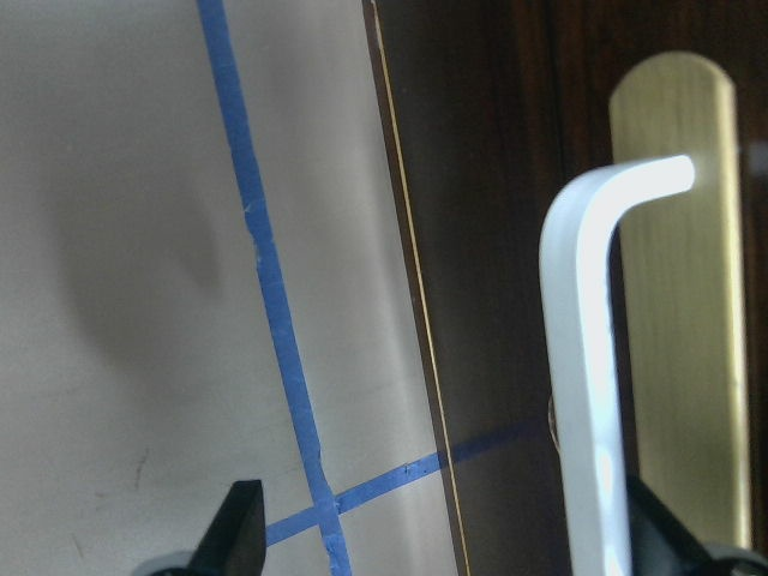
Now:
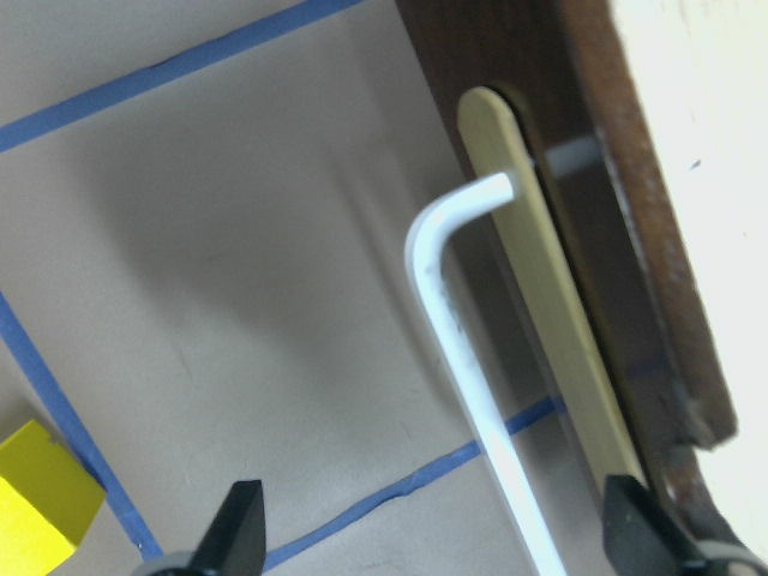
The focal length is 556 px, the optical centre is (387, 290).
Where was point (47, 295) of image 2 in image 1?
out of view
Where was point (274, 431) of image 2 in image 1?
out of view
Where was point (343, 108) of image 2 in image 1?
[74, 108]
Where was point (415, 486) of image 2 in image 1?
out of view
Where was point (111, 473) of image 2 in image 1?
out of view
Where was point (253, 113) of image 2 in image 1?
out of view
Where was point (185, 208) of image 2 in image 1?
out of view
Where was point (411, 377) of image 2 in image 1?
[101, 474]
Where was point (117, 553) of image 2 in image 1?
out of view
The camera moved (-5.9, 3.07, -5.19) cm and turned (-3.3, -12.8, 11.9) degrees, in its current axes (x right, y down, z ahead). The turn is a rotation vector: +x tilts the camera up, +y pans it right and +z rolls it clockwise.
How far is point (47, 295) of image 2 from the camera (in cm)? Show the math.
Same point in image 1: out of view, so can't triangulate
Estimated depth ≈ 25.4 cm
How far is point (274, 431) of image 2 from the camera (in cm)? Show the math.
Same point in image 1: out of view, so can't triangulate
Estimated depth ≈ 28.5 cm
